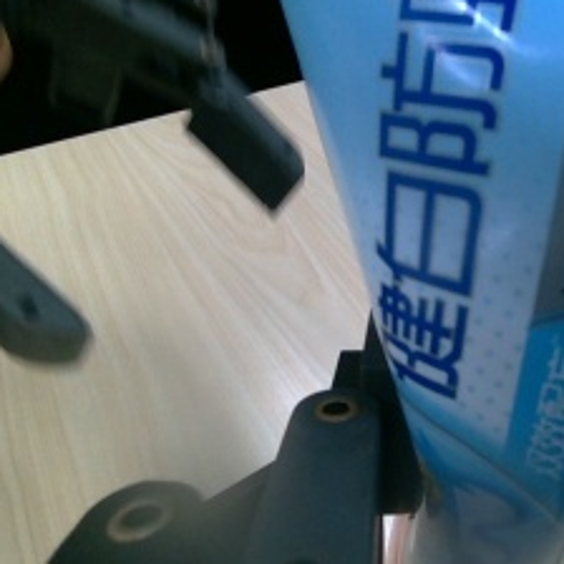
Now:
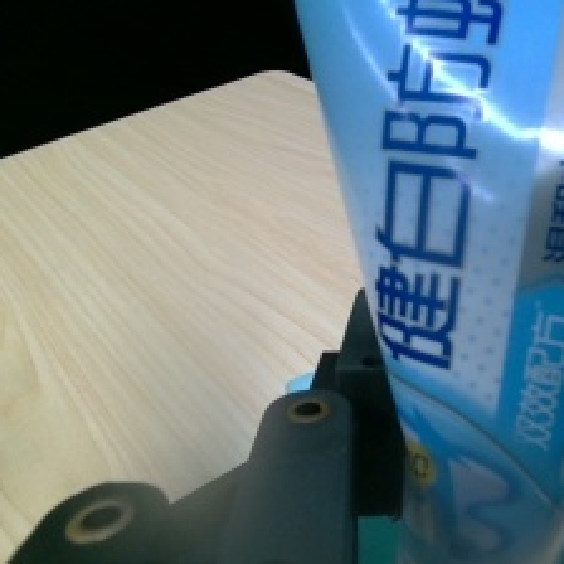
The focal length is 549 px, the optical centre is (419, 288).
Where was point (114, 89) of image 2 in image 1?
hidden
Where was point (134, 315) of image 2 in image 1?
hidden
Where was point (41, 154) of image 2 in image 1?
[274, 98]
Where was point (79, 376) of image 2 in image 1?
[351, 286]
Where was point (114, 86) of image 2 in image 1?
hidden
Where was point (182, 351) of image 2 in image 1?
hidden
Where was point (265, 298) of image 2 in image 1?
hidden
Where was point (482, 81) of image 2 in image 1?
moved
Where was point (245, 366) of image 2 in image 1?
hidden
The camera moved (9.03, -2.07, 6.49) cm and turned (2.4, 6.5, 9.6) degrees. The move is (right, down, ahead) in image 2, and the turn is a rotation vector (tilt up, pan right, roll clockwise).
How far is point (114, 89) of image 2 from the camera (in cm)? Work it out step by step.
Same point in image 1: hidden, so can't triangulate
Depth ~ 72.9 cm
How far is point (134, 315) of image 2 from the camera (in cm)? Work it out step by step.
Same point in image 1: hidden, so can't triangulate
Depth ~ 30.6 cm
